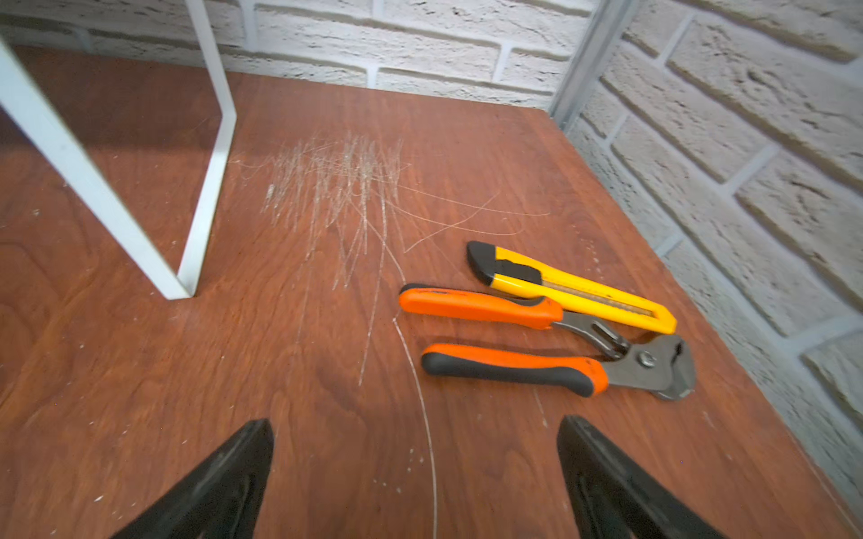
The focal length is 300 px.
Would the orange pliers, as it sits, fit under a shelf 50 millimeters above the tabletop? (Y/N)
Y
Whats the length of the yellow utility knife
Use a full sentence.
The longest visible dimension of the yellow utility knife is 162 millimeters.
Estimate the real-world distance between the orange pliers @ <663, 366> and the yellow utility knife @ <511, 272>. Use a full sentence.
A string stretched from the orange pliers @ <663, 366> to the yellow utility knife @ <511, 272> would measure 114 millimeters.
